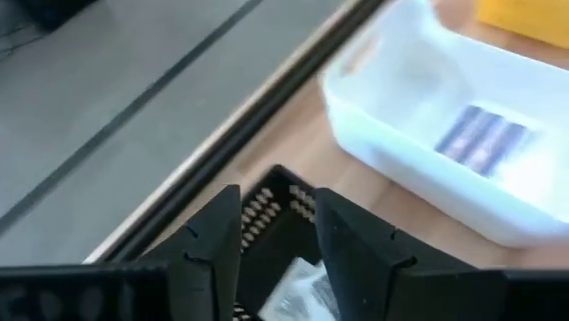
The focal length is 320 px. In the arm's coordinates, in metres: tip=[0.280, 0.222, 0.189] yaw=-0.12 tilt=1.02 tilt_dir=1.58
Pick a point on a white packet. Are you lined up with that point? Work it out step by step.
White packet: at (298, 286)
Spot straight below the gripper: (313, 304)
Gap right in the picture ≈ -0.010 m
Gap up in the picture ≈ 0.014 m
Picture right, in the arm's axes = (cos(yaw), sin(yaw)) = (cos(-0.12), sin(-0.12)) = (0.993, -0.120)
Picture up, in the arm's axes = (-sin(yaw), cos(yaw)) = (0.120, 0.993)
Move = gap right × picture right + gap up × picture up = -0.010 × (0.993, -0.120) + 0.014 × (0.120, 0.993) = (-0.008, 0.015) m
Goal = tip + move = (0.280, 0.222) + (-0.008, 0.015) = (0.272, 0.237) m
Length of the move = √((-0.008)² + 0.015²) = 0.017 m
Lined up (within 0.02 m)? 0.017 < 0.02, so yes
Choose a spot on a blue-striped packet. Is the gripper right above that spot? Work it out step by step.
Blue-striped packet: at (484, 141)
Spot straight below the gripper: (313, 304)
Gap right in the picture ≈ 0.163 m
Gap up in the picture ≈ 0.121 m
Picture right, in the arm's axes = (cos(yaw), sin(yaw)) = (cos(-0.12), sin(-0.12)) = (0.993, -0.120)
Picture up, in the arm's axes = (-sin(yaw), cos(yaw)) = (0.120, 0.993)
Move = gap right × picture right + gap up × picture up = 0.163 × (0.993, -0.120) + 0.121 × (0.120, 0.993) = (0.176, 0.101) m
Goal = tip + move = (0.280, 0.222) + (0.176, 0.101) = (0.456, 0.323) m
Length of the move = √(0.176² + 0.101²) = 0.203 m
Lined up (within 0.02 m)? 0.203 ≥ 0.02, so no
